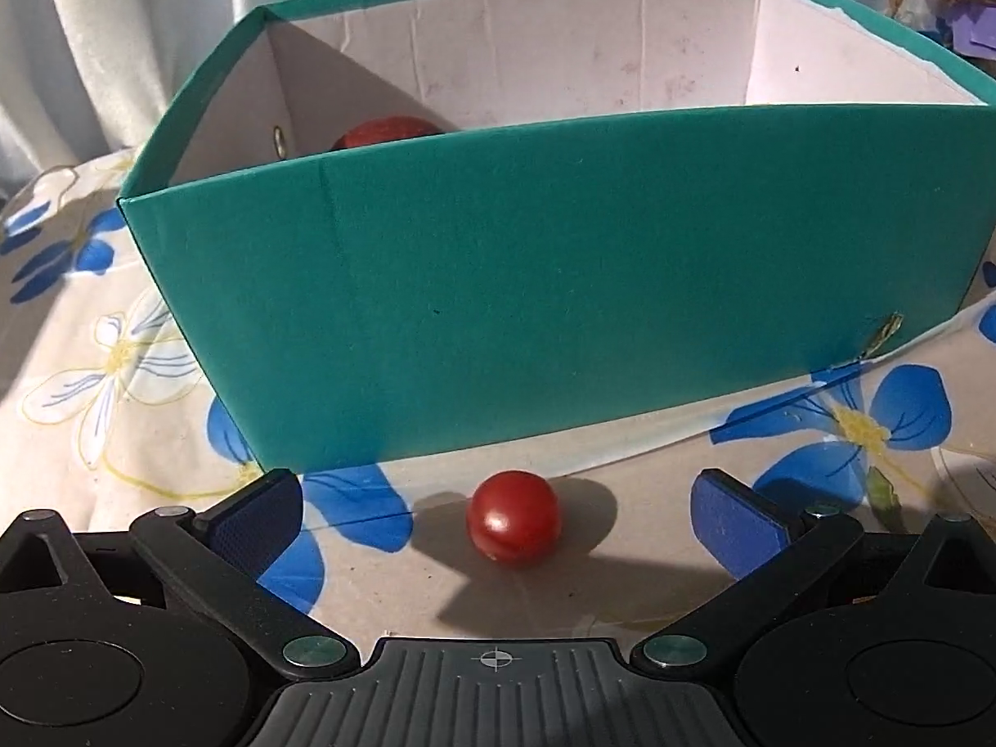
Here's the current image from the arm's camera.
Query: What's the camera depth reading for the small red tomato, in centimetres?
Result: 16 cm
Query: Is the small red tomato more than 1 cm wide, edge to edge? (Y/N)
Result: Y
Query: How far is the green cardboard box located at (575, 245) from the small red tomato located at (513, 516), in centimetres?
Result: 7 cm
